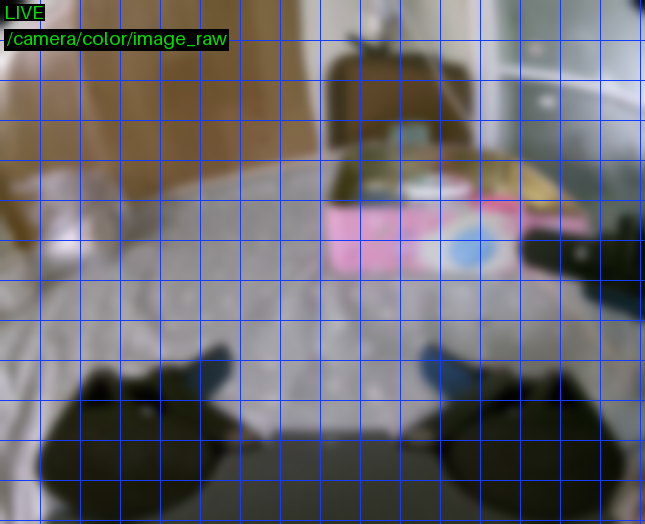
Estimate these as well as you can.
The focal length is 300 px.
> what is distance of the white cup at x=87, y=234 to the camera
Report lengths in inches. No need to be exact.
15 inches
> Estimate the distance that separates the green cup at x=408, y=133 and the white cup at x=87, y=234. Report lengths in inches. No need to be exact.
24 inches
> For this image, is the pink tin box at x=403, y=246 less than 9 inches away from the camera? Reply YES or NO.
NO
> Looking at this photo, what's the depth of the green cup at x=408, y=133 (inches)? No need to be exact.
21 inches
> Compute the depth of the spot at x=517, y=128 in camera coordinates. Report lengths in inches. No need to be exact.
20 inches
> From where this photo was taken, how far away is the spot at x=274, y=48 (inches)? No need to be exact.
17 inches
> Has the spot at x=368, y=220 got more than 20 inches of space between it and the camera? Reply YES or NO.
NO
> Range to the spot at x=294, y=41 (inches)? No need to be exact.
17 inches
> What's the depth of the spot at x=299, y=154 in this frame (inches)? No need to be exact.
22 inches
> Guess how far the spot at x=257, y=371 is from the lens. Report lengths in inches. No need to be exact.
8 inches
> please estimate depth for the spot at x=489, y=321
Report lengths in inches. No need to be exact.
9 inches
